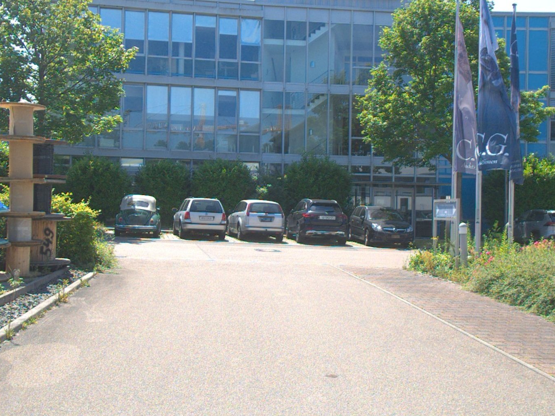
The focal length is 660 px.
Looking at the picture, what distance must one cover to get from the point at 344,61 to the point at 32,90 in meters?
21.9

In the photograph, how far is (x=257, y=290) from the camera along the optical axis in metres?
11.3

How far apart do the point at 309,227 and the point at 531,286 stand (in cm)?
1437

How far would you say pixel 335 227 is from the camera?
24.8 metres

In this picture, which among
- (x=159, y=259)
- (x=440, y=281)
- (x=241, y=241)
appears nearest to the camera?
(x=440, y=281)

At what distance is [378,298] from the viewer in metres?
10.7

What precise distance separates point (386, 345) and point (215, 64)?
28.5 metres

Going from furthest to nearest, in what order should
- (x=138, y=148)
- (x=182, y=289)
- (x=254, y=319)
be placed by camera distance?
(x=138, y=148)
(x=182, y=289)
(x=254, y=319)

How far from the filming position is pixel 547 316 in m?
9.43

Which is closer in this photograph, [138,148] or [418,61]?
[418,61]

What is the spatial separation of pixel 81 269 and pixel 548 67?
3091 centimetres

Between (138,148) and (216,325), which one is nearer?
(216,325)

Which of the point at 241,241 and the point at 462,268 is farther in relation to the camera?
the point at 241,241

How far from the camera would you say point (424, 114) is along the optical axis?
86.1 feet

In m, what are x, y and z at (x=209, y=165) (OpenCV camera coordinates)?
(-3.16, -1.86, 30.39)

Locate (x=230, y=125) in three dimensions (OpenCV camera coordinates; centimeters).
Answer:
(-247, -412, 3443)

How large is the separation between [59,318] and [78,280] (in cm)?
313

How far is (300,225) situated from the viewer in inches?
993

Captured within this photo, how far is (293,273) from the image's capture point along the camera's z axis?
1417cm

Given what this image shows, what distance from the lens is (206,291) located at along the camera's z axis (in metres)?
11.0

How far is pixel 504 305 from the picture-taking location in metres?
10.3

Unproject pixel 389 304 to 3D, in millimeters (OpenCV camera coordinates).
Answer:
(1713, 1410, 10181)

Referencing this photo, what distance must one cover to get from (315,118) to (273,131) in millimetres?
2828
